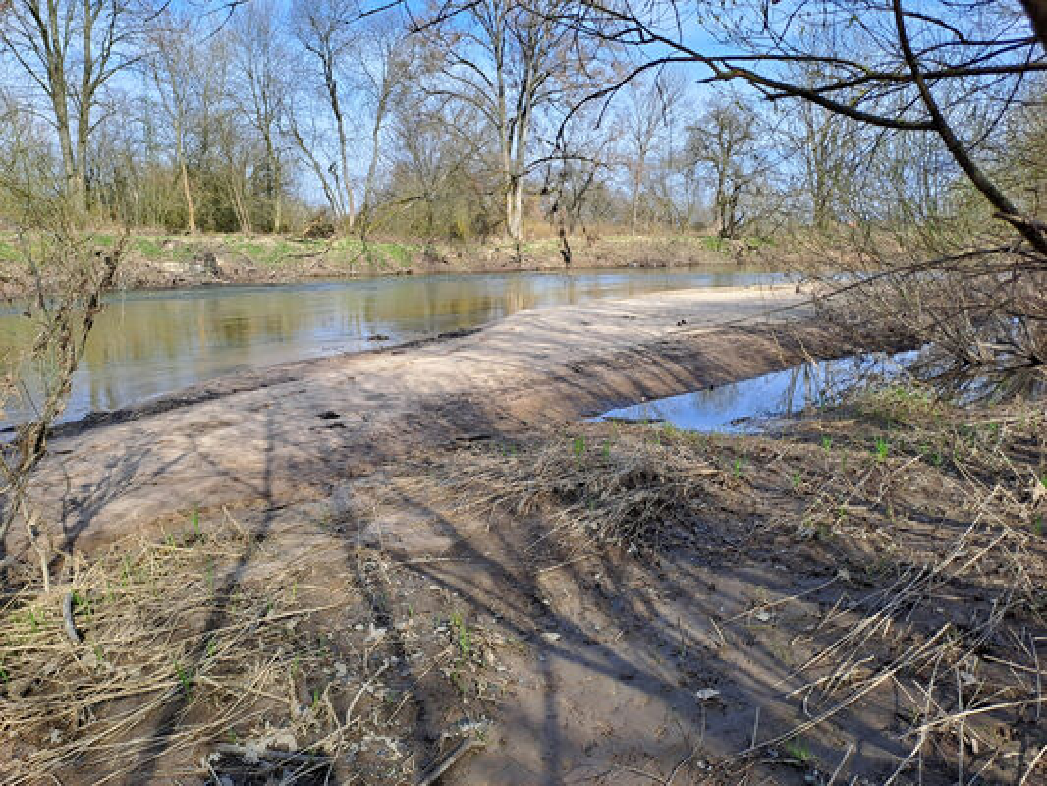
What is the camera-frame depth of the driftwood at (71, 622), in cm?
285.7
